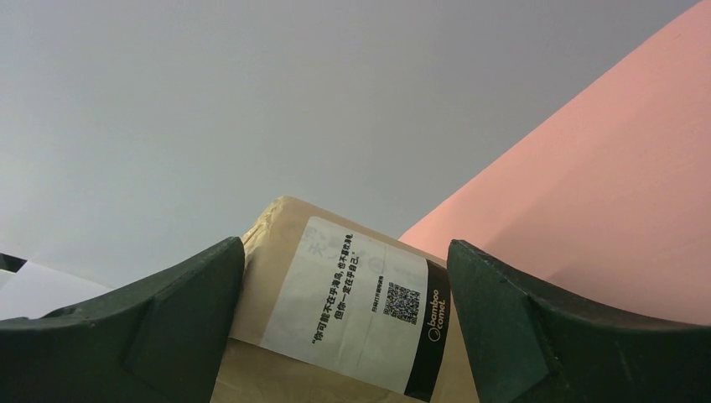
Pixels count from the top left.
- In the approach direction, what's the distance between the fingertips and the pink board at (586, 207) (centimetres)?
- 1.1 centimetres.
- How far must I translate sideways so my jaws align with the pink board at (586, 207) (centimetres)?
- 9.9 centimetres right.
